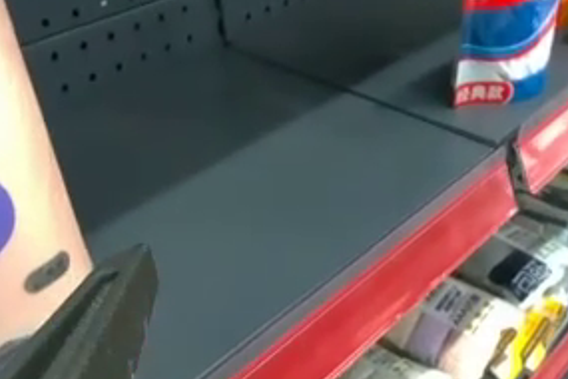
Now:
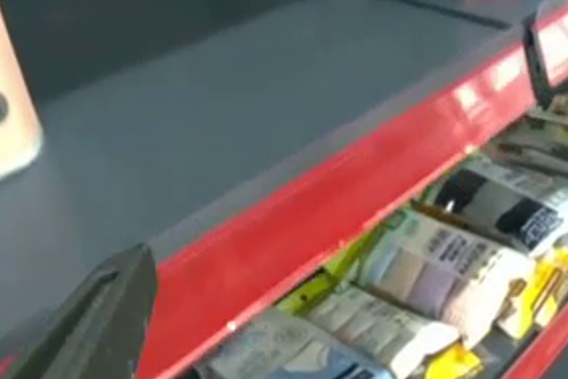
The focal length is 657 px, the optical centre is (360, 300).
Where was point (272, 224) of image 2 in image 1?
[289, 356]
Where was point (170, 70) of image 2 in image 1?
[197, 195]
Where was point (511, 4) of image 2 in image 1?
[497, 118]
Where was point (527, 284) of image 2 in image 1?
[517, 333]
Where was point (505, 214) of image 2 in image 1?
[497, 265]
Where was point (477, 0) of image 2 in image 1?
[467, 112]
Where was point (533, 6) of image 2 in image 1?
[516, 123]
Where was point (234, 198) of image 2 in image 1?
[259, 339]
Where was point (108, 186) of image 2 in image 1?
[153, 325]
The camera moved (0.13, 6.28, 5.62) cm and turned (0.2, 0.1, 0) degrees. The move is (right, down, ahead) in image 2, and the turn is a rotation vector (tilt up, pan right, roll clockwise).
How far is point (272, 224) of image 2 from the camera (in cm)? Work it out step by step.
In image 1: (289, 356)
Lens distortion: small
With the camera's turn undone = (289, 356) rotated by (-0.2, -0.1, 0) degrees = (288, 358)
Shift in y = 358 − 224 = 134 px
Pixels from centre = 358 − 300 = 58 px
Depth = (focal length × move down − pixels from centre × move ahead) / shift = (657 × 6.28 − 58 × 5.62) / 134 = (4125.96 − 325.96) / 134 = 3800 / 134 = 28.4 cm
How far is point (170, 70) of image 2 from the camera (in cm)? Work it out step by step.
In image 1: (197, 195)
Lens distortion: small
With the camera's turn undone = (197, 195) rotated by (-0.2, -0.1, 0) degrees = (196, 197)
Shift in y = 197 − 70 = 127 px
Pixels from centre = 197 − 300 = -103 px
Depth = (focal length × move down − pixels from centre × move ahead) / shift = (657 × 6.28 − (-103) × 5.62) / 127 = (4125.96 − (-578.86)) / 127 = 4704.82 / 127 = 37.0 cm
